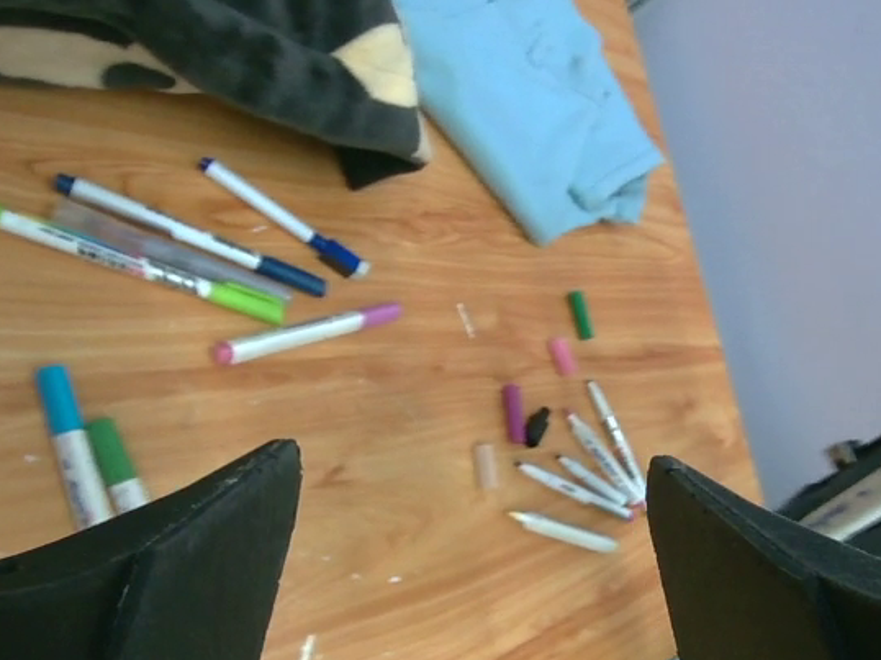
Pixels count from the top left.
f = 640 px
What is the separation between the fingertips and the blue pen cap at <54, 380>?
~22.3 cm
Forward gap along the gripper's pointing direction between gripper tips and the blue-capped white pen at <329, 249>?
~22.7 cm
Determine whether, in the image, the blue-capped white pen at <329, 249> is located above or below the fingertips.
above
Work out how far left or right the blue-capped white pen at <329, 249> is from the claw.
9.1 cm left
